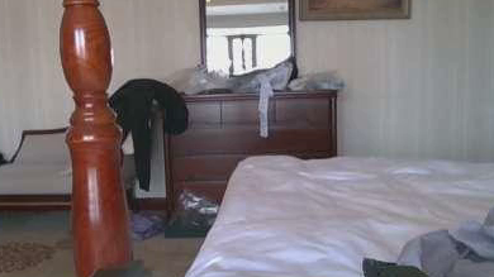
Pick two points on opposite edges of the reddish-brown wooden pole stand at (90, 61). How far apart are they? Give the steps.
Real size ~ 7.2 cm
Edge pixels: (63, 64), (110, 60)
Size in pixels = sqrt((110 - 63)**2 + (64 - 60)**2) = 47 px
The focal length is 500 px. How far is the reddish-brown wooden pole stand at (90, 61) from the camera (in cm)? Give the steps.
Depth = focal length * real size / size in pixels = 500 * 7.2 / 47 = 76.6 cm
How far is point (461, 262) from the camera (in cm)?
64.8
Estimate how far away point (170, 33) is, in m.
3.796
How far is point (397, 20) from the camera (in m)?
3.674
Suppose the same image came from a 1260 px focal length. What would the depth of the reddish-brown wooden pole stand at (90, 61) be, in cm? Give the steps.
Depth = focal length * real size / size in pixels = 1260 * 7.2 / 47 = 193.0 cm
